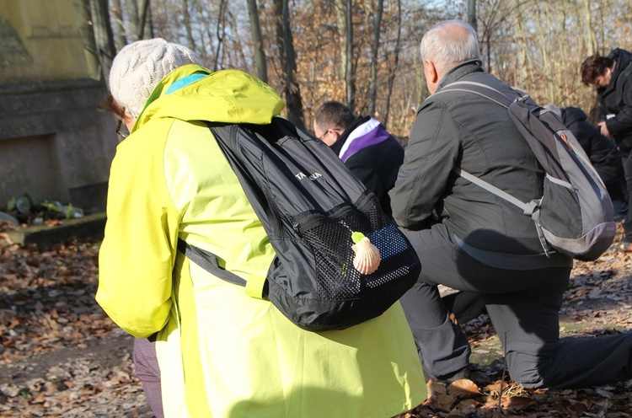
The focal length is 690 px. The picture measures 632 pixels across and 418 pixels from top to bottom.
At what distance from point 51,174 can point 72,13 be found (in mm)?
2521

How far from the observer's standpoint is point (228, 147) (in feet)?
7.67

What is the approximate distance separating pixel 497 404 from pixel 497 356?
890 mm

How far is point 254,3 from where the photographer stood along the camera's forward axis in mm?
10914

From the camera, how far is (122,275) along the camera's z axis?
2359mm

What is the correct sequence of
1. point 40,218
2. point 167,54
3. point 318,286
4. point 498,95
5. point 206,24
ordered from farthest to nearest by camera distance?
point 206,24, point 40,218, point 498,95, point 167,54, point 318,286

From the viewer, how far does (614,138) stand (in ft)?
27.8

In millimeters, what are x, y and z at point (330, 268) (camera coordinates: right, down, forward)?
(46, 187, 2170)

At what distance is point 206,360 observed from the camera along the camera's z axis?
2.31 meters

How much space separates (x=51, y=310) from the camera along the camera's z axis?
283 inches

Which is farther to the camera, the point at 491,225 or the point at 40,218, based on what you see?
the point at 40,218

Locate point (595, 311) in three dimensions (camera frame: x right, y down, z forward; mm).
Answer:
(2349, 861, 5793)

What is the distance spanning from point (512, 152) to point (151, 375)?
207 centimetres

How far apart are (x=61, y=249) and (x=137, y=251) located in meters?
7.02

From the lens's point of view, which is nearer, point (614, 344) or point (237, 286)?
point (237, 286)

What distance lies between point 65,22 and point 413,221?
824cm

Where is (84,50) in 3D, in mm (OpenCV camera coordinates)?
(-3580, -2458, 10664)

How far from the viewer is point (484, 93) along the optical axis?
141 inches

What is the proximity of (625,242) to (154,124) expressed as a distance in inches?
290

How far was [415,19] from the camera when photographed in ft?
70.3

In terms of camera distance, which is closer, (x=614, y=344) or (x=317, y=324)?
(x=317, y=324)

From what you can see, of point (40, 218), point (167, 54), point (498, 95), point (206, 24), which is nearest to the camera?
point (167, 54)

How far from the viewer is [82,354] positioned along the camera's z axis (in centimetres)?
627
